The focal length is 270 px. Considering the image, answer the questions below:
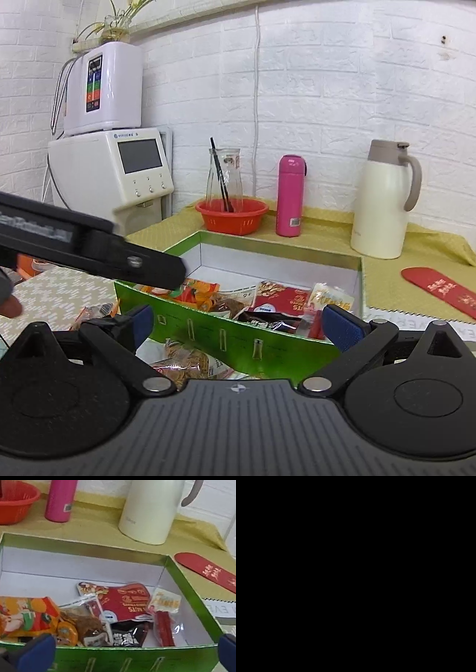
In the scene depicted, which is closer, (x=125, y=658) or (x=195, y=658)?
(x=125, y=658)

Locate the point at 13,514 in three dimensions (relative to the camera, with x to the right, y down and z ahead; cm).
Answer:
(-22.2, -12.8, 53.1)

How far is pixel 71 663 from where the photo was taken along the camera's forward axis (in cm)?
24.7

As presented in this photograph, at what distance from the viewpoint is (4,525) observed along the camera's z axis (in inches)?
21.27

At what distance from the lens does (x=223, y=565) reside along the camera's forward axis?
69.3cm

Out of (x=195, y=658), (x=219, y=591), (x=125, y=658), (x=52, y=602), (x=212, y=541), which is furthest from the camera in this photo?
(x=212, y=541)

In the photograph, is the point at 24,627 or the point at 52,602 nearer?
the point at 24,627

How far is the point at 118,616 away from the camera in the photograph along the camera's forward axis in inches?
14.79

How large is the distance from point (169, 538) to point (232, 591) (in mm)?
252

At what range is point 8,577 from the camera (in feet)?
1.309

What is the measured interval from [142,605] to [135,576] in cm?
7.2

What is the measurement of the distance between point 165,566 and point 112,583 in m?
0.098

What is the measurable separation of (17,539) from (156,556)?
23.0 centimetres

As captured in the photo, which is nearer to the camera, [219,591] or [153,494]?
[219,591]

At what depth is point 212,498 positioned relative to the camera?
2.529ft

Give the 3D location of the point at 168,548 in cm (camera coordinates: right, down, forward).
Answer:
(13.0, -7.3, 69.0)

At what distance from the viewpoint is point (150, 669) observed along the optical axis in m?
0.282

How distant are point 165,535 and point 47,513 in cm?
30.0

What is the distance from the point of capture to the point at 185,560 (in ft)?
2.086

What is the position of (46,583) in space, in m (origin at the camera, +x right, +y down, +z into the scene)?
(-0.112, 0.011, 0.415)

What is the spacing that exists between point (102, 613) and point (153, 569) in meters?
0.158

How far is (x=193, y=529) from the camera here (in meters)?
0.780

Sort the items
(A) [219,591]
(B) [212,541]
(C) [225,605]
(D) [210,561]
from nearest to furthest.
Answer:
(C) [225,605] → (A) [219,591] → (D) [210,561] → (B) [212,541]
